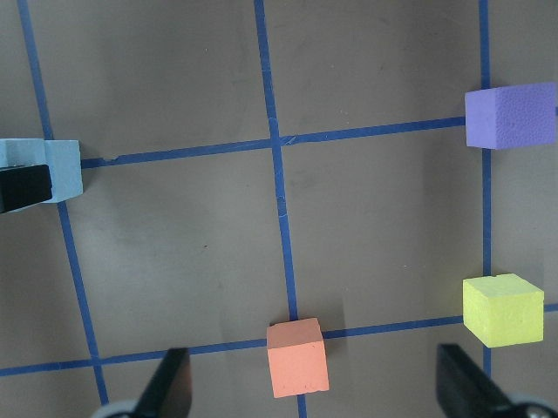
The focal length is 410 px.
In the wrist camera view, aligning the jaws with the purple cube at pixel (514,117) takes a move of 214 mm right and 120 mm up.
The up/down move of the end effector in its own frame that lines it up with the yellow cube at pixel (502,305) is 75 mm down.
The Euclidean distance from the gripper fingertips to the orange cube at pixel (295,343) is 293 mm.
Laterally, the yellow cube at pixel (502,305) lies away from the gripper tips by 225 mm right.
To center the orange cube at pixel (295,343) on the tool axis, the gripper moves 3 mm right and 119 mm down.
